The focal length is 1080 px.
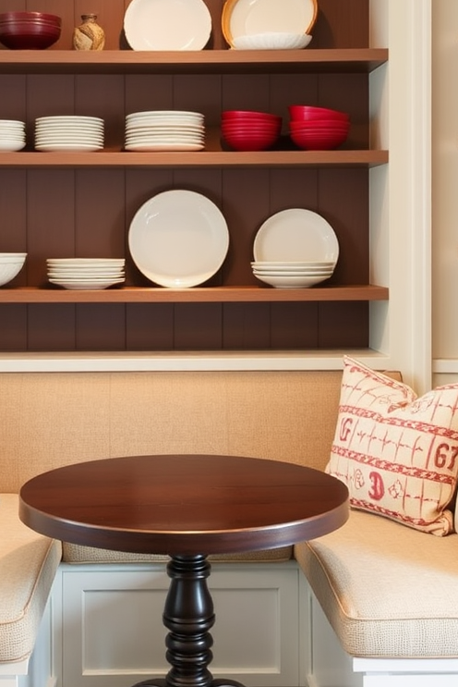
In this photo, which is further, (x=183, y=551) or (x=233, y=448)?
(x=233, y=448)

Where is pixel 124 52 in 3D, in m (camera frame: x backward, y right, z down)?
(-3.23, -0.32, -0.88)

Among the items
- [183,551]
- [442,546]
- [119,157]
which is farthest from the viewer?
[119,157]

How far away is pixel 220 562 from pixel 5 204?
1.36 meters

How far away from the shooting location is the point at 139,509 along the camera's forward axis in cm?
234

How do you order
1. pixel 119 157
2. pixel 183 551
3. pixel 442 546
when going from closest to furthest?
pixel 183 551 < pixel 442 546 < pixel 119 157

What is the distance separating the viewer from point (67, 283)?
3.34 metres

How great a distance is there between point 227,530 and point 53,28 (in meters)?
1.80

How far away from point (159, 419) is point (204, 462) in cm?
48

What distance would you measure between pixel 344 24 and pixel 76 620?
81.6 inches

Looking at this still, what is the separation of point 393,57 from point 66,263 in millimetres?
1195

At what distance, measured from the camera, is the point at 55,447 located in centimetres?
327

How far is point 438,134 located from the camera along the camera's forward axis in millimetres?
3400

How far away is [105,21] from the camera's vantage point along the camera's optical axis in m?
3.50

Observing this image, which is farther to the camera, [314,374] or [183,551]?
[314,374]

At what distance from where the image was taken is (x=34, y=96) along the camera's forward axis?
3519mm

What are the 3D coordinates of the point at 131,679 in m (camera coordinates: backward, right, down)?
(-3.13, -0.28, 0.95)

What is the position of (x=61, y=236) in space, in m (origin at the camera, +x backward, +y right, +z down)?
(-3.57, -0.56, -0.36)

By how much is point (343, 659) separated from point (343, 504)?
1.31 feet

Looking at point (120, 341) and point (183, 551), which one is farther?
point (120, 341)

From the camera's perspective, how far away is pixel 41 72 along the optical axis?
3458 millimetres

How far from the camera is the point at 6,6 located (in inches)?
137

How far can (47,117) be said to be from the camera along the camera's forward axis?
330cm
